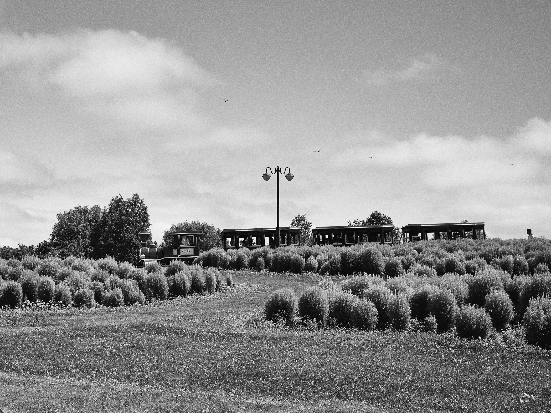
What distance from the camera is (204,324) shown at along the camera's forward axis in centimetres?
1538

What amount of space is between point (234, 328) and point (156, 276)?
324 inches

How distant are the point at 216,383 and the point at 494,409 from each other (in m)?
4.40

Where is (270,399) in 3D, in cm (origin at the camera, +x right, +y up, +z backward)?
(-8, -297, -858)

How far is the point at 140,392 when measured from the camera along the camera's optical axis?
343 inches

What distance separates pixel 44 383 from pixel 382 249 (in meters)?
27.1

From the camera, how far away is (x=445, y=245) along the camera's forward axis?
35965mm

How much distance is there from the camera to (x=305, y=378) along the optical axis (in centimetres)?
966

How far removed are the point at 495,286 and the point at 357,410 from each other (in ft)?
36.7

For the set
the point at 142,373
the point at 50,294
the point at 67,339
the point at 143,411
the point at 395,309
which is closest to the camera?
the point at 143,411

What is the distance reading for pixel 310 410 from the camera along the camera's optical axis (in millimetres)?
8013

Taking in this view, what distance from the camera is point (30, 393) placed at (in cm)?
851

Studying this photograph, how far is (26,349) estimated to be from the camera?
11.7 m

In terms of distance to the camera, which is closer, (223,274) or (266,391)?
(266,391)

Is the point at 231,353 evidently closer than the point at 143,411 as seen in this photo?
No

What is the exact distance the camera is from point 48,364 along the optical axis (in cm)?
1052

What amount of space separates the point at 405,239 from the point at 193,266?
1004 inches

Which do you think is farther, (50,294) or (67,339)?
(50,294)

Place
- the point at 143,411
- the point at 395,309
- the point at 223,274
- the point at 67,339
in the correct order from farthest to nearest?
the point at 223,274 > the point at 395,309 > the point at 67,339 > the point at 143,411

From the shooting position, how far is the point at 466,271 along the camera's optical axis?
2814cm

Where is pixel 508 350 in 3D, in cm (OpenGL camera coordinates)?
(519, -321, -1245)

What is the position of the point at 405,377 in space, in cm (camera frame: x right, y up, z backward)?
(231, -305, -991)

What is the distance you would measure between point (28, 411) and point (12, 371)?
2.90 m
